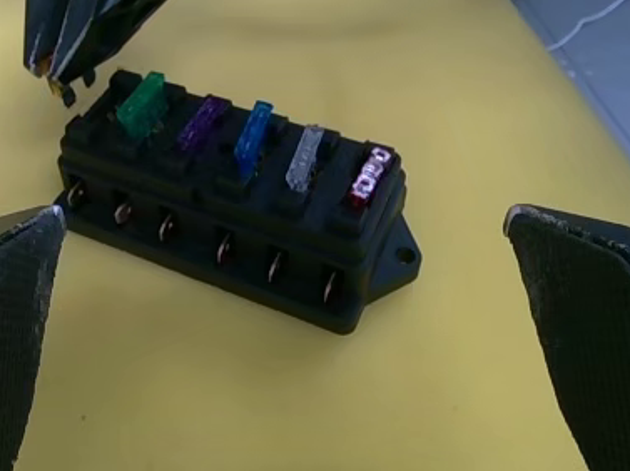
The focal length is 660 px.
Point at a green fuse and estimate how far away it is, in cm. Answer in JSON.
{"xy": [144, 109], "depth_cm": 17.7}
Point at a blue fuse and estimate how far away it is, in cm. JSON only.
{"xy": [248, 151], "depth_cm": 16.8}
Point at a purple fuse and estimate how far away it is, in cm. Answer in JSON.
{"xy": [196, 131], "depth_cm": 17.7}
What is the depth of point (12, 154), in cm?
22.0
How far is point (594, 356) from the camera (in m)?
0.08
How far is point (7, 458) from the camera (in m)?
0.08
